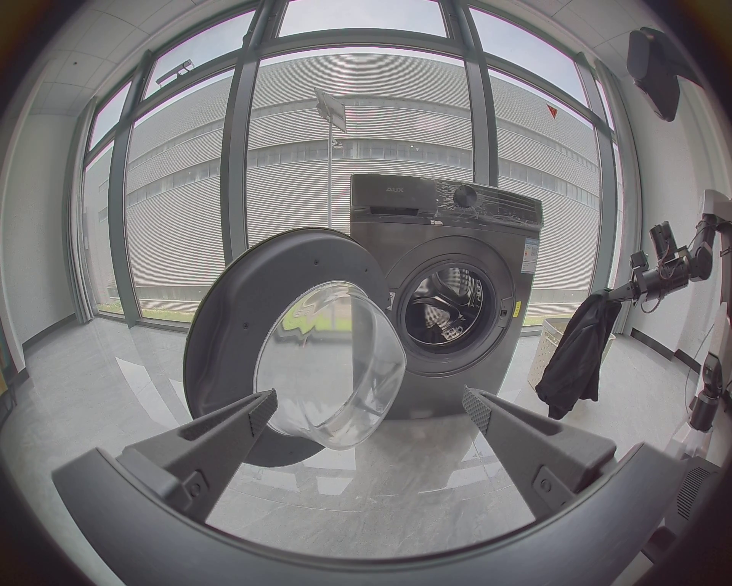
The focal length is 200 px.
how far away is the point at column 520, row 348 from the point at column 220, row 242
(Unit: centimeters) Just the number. 211.1
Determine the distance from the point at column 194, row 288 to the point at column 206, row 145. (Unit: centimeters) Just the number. 98.0
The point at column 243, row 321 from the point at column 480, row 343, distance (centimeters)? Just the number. 67.4
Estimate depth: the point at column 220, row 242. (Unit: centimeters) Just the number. 103.8
